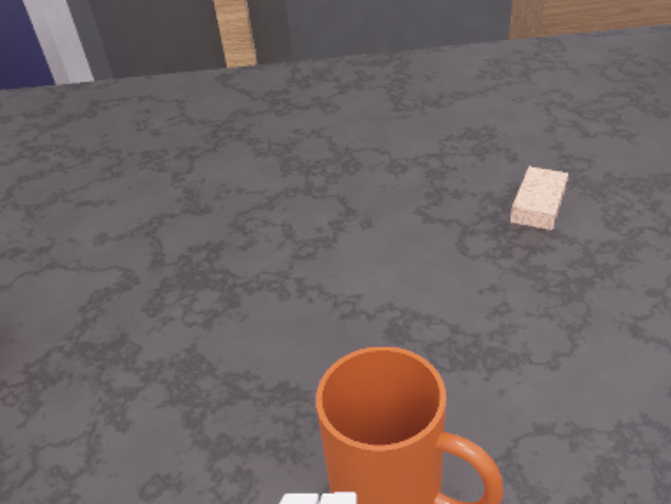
I'm wondering how far the box located at (539, 197) is from the point at (609, 108).
a) 0.260 m
b) 0.119 m
c) 0.176 m
d) 0.080 m
a) 0.260 m
I'm wondering how far the mug located at (403, 471) is from the point at (406, 239).
a) 1.303 m
b) 0.310 m
c) 0.636 m
d) 2.669 m
b) 0.310 m
I'm wondering how far the point at (6, 187) is from the point at (668, 469).
a) 0.383 m
b) 2.301 m
c) 0.696 m
d) 1.265 m
c) 0.696 m
I'm wondering how far the point at (107, 346) is from the point at (542, 232).
a) 0.397 m
b) 0.627 m
a) 0.397 m
What's the camera's distance to the mug located at (403, 471)?
a) 0.165 m
b) 0.089 m
c) 0.048 m
d) 0.307 m
d) 0.307 m
Depth of the box located at (539, 197) from the viewer?
a) 2.544 m
b) 0.286 m
c) 0.593 m
d) 1.228 m
c) 0.593 m
